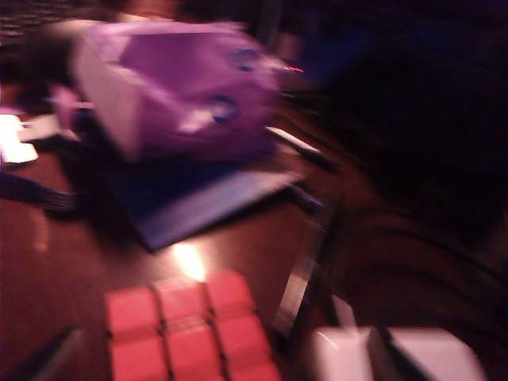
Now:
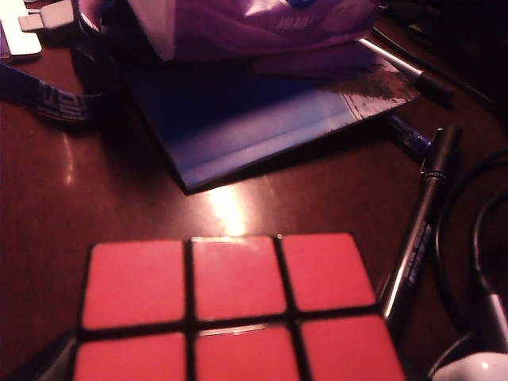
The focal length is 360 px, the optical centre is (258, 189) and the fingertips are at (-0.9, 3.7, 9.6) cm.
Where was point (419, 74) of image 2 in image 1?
[311, 150]
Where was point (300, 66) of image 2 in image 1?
[225, 155]
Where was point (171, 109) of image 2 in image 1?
[136, 195]
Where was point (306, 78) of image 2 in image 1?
[230, 162]
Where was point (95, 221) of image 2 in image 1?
[89, 279]
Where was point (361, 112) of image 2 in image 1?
[268, 185]
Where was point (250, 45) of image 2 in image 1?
[190, 147]
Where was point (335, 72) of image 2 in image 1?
[249, 157]
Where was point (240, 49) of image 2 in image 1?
[182, 149]
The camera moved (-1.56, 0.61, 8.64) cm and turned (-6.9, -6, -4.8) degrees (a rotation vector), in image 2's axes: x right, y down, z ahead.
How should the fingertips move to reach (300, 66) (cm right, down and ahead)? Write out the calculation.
In image 1: (225, 155)
Lens distortion: small
With the camera's turn undone = (225, 155) rotated by (6.9, 6, 4.8) degrees = (267, 110)
Parallax in y = 110 - 66 = 44 px
Pixels from centre = 110 - 189 = -79 px
Depth = (focal length * move down - pixels from centre * move ahead) / parallax = (360 * 0.61 - (-79) * 8.64) / 44 = (219.6 - (-682.56)) / 44 = 902.16 / 44 = 20.5 cm
Right of the camera = (x - centre x) * depth / focal length = (300 - 258) * 20.5 / 360 = 2.4 cm
Down from the camera = (y - centre y) * depth / focal length = (66 - 189) * 20.5 / 360 = -7.0 cm
Offset = (right, down, depth) - fingertips = (2.4, -7.0, 20.5) - (-0.9, 3.7, 9.6) = (3.3, -10.7, 10.9) cm
Would closing now pinch that exact spot? no
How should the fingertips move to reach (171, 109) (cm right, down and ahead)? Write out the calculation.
In image 1: (136, 195)
Lens distortion: small
With the camera's turn undone = (136, 195) rotated by (6.9, 6, 4.8) degrees = (178, 144)
Parallax in y = 144 - 109 = 35 px
Pixels from centre = 144 - 189 = -45 px
Depth = (focal length * move down - pixels from centre * move ahead) / parallax = (360 * 0.61 - (-45) * 8.64) / 35 = (219.6 - (-388.8)) / 35 = 608.4 / 35 = 17.4 cm
Right of the camera = (x - centre x) * depth / focal length = (171 - 258) * 17.4 / 360 = -4.2 cm
Down from the camera = (y - centre y) * depth / focal length = (109 - 189) * 17.4 / 360 = -3.9 cm
Offset = (right, down, depth) - fingertips = (-4.2, -3.9, 17.4) - (-0.9, 3.7, 9.6) = (-3.3, -7.6, 7.8) cm
Would closing now pinch that exact spot? no
